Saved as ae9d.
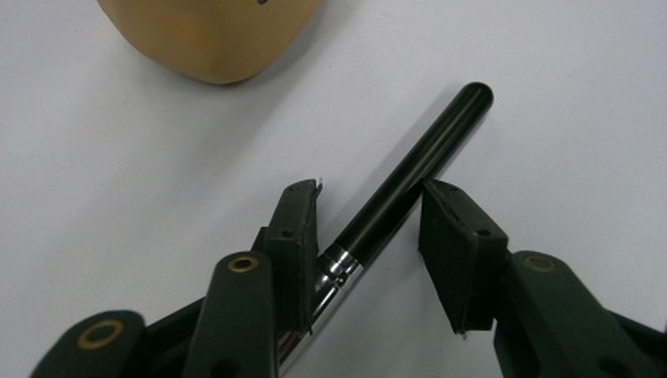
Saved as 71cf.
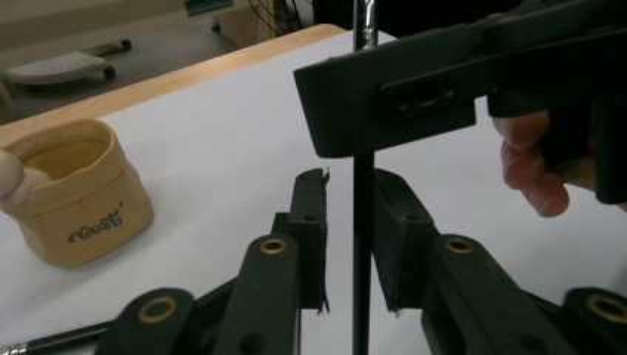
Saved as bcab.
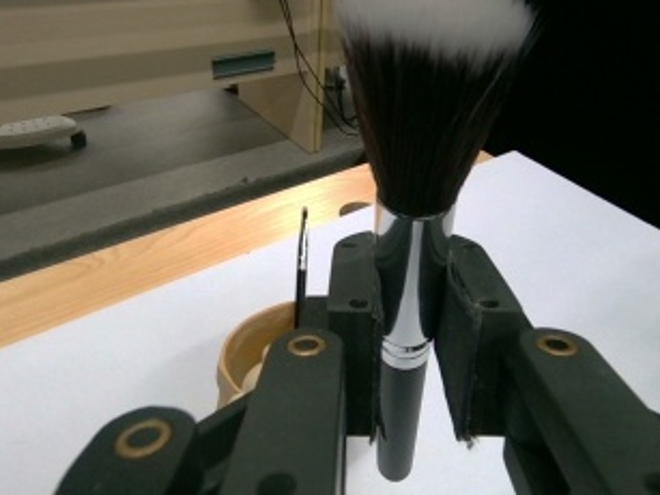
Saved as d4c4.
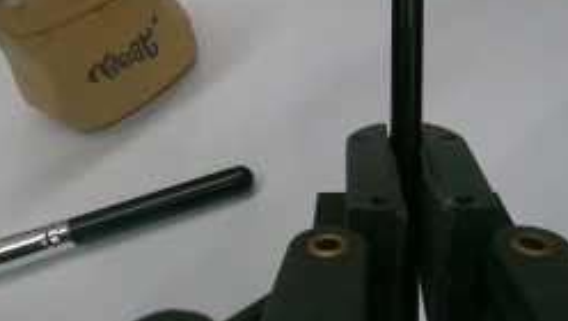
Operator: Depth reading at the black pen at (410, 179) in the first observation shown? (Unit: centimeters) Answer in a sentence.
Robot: It's 9.1 centimeters away.
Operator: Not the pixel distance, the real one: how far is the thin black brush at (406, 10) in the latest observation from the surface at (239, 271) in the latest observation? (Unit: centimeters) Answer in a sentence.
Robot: That's roughly 14.0 centimeters.
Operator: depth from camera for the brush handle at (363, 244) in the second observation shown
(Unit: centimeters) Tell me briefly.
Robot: Close to 9.5 centimeters.
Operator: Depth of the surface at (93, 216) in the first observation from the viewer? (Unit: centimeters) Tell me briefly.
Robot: Roughly 11.3 centimeters from the viewpoint.
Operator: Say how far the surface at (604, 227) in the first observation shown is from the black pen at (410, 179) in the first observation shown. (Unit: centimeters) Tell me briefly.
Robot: Roughly 7.0 centimeters.
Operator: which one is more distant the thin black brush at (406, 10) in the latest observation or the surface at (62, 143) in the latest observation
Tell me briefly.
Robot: Farther: the surface at (62, 143) in the latest observation
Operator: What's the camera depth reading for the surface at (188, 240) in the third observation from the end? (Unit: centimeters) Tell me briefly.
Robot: Depth: 25.0 centimeters.
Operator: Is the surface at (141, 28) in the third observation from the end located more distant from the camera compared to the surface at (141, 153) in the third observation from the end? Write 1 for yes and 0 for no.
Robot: 1
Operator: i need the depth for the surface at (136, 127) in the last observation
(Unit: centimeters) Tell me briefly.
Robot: Roughly 24.9 centimeters.
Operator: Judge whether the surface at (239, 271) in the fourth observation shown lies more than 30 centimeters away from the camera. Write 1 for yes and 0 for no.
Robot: 0
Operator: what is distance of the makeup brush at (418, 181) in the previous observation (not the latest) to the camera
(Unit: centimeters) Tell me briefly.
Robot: Approximately 7.5 centimeters.
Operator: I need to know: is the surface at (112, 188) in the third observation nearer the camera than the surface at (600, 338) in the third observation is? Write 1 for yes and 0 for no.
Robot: 0
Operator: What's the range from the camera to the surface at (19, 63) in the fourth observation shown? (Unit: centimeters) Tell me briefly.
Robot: 22.3 centimeters or so.
